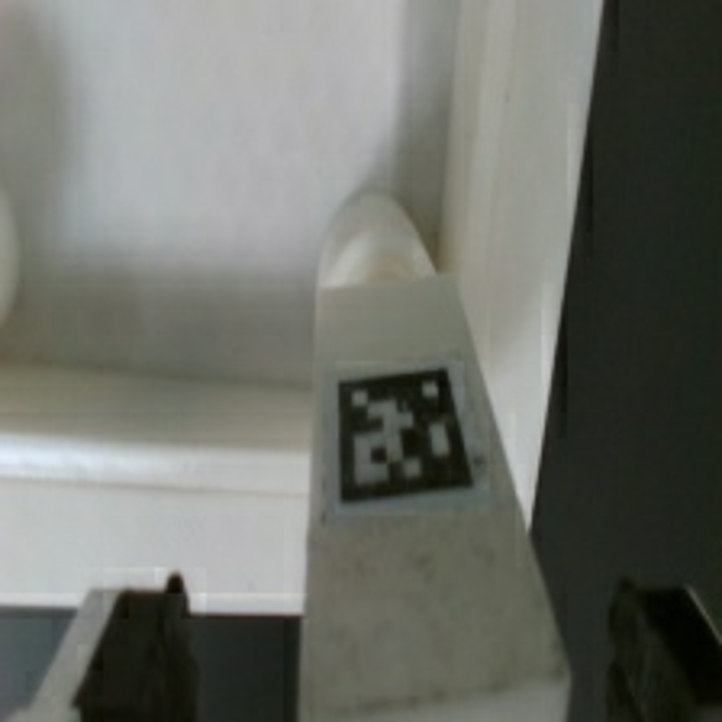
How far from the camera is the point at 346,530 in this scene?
73 mm

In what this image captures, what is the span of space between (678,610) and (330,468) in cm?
5.4

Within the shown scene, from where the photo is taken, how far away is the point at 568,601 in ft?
0.606

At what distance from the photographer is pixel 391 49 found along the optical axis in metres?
0.142

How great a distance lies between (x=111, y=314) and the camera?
0.484 feet

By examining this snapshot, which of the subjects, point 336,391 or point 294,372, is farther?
point 294,372

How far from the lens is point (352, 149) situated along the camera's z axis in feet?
0.478

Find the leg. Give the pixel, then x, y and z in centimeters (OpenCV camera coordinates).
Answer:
(404, 485), at (0.6, 1.1, 7.7)

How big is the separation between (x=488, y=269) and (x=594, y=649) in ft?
0.362

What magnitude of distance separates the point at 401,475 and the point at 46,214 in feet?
0.384

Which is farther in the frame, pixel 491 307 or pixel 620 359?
pixel 620 359

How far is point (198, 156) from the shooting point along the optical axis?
142 mm

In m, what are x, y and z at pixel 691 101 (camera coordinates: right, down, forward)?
(0.098, -0.043, 0.154)

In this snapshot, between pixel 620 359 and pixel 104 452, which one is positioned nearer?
pixel 104 452

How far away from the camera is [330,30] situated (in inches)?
5.48

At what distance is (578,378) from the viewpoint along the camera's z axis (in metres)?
0.168

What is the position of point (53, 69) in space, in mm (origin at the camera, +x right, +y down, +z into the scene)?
(-82, -42, 134)
